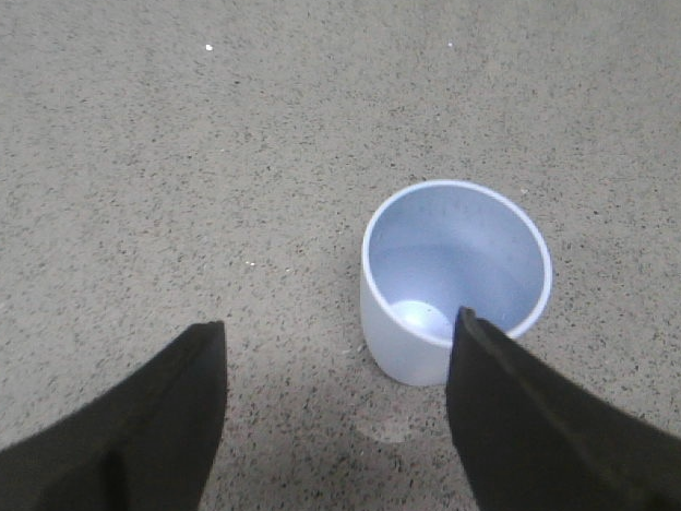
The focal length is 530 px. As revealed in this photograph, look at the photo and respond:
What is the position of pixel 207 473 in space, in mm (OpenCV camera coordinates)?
(-26, 42, 106)

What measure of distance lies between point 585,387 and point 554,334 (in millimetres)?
32

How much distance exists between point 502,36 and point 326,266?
26.5 centimetres

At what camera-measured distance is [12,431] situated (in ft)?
0.922

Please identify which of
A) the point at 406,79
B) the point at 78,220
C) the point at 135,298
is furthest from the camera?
the point at 406,79

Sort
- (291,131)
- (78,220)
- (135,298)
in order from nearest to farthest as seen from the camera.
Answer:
1. (135,298)
2. (78,220)
3. (291,131)

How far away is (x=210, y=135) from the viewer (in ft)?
1.244

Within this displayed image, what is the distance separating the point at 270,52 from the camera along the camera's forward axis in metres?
0.423

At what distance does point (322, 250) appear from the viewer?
340 mm

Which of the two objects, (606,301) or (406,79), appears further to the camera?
(406,79)

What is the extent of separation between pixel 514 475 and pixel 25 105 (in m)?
0.416

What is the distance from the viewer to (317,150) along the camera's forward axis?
14.89 inches

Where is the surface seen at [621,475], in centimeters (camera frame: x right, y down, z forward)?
(3.3, 2.6, 6.5)

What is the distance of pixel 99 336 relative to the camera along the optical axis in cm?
30.7

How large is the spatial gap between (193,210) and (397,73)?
0.195 m

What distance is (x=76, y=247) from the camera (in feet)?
1.091

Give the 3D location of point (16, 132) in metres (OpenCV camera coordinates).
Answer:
(-0.226, -0.086, 0.372)

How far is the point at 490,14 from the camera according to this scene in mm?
459

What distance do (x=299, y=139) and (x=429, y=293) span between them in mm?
148

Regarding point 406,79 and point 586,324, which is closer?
point 586,324

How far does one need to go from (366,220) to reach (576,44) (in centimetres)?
25.5

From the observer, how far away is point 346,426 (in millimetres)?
291

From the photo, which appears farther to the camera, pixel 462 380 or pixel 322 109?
pixel 322 109
